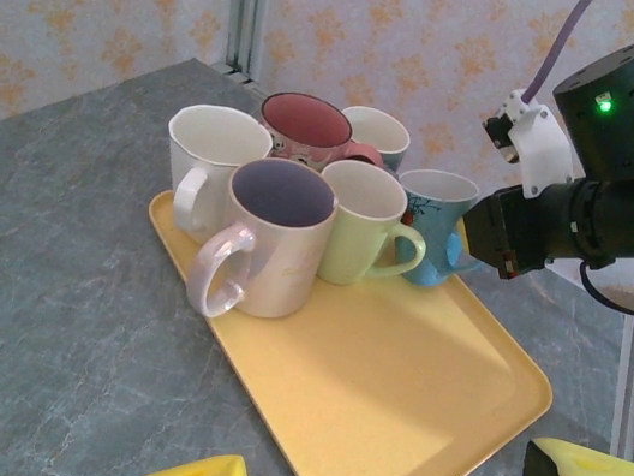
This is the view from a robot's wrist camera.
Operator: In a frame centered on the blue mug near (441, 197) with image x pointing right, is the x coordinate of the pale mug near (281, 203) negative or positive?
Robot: Negative.
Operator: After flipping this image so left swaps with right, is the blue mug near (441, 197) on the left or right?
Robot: Left.
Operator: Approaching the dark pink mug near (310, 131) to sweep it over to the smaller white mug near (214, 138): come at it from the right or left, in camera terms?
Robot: Right.
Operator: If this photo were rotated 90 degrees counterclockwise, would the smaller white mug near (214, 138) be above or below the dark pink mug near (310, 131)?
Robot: Below.
